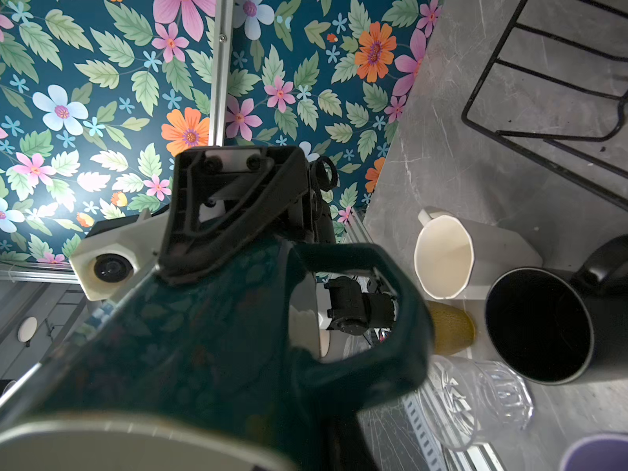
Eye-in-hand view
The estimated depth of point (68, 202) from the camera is 24.6 inches.
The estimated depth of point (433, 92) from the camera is 19.0 inches.
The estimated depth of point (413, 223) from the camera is 19.8 inches.
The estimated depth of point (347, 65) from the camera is 22.5 inches.
